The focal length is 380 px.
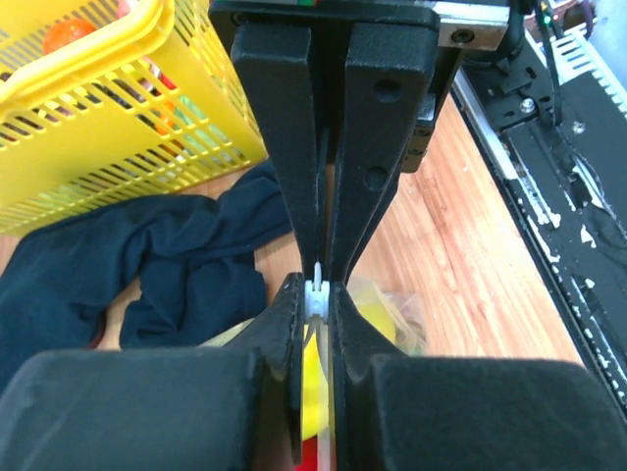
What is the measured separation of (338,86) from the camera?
0.11 m

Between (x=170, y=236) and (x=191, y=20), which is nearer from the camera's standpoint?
(x=191, y=20)

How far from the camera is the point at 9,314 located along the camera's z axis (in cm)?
45.5

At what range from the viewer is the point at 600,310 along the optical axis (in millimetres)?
316

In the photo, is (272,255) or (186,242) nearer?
(186,242)

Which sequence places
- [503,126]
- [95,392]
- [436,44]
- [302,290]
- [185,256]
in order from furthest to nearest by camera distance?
[185,256], [503,126], [302,290], [436,44], [95,392]

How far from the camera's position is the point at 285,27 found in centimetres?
9.6

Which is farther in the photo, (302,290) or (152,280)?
(152,280)

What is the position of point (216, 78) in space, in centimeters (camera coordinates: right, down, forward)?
(-9.1, -14.8, 36.0)

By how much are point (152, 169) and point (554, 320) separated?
43.2 centimetres

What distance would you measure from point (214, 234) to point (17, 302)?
0.26m

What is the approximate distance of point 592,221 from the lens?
0.34 m

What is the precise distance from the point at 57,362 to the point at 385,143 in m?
0.10

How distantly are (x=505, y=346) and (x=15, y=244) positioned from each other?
27.32 inches

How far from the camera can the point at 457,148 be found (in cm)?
40.1

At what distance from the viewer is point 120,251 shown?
42.0cm

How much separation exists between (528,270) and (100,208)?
0.49m

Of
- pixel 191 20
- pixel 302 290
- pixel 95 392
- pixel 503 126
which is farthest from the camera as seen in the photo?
pixel 503 126

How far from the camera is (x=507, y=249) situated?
35.5 cm

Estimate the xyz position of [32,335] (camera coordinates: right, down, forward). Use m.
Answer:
(-0.336, 0.119, 0.458)

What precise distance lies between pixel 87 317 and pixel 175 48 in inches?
12.79

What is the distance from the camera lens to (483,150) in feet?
1.29

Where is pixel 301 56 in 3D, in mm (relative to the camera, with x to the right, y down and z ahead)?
(-3, -44, 94)
